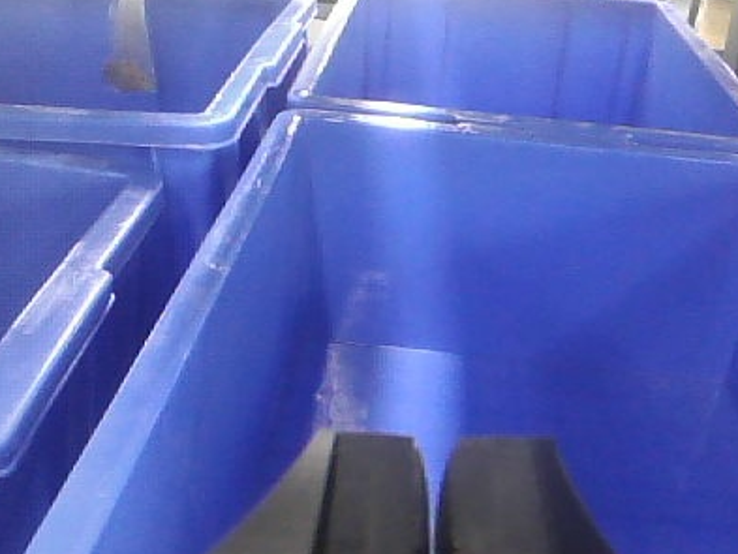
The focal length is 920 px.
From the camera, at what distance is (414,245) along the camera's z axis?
24.65 inches

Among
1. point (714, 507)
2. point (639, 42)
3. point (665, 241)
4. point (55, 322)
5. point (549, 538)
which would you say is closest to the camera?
point (549, 538)

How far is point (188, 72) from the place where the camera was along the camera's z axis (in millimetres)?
819

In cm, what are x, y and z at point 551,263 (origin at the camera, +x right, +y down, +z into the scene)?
(12.3, -0.9, 62.4)

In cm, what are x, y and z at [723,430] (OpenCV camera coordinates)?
(23.2, 10.1, 60.1)

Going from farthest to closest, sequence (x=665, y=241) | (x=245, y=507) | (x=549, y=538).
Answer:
1. (x=665, y=241)
2. (x=245, y=507)
3. (x=549, y=538)

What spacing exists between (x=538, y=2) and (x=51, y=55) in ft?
1.650

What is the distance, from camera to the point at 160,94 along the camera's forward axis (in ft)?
2.702

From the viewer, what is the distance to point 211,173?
0.518 metres

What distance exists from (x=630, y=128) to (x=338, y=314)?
235 mm

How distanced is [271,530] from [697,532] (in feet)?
1.579

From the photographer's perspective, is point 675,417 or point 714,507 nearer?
point 714,507

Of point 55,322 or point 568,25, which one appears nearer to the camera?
point 55,322

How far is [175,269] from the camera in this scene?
1.717 feet

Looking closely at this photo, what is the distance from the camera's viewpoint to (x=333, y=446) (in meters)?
0.112

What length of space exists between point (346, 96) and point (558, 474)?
774mm

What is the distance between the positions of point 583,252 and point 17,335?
0.380 meters

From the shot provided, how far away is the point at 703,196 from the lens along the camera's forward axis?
595mm

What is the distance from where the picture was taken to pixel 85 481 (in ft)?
0.946

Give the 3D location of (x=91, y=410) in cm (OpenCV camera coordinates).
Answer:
(-12.0, 5.8, 40.8)

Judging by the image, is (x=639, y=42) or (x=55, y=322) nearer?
(x=55, y=322)

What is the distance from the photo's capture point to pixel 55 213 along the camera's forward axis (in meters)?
0.508

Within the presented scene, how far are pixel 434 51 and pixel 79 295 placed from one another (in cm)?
72.4
